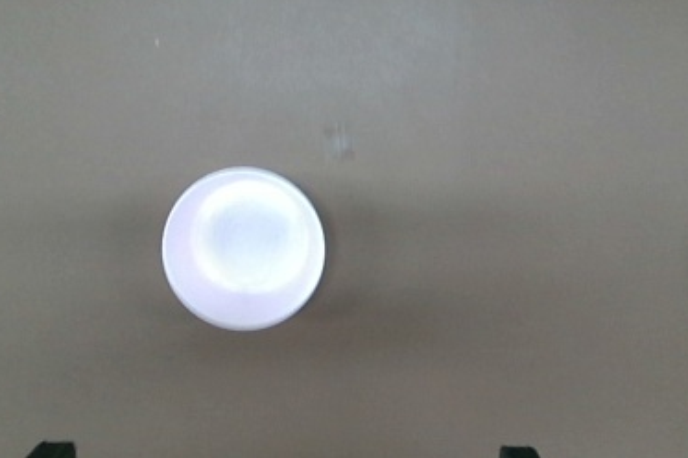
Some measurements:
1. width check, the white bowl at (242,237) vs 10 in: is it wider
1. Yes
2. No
2
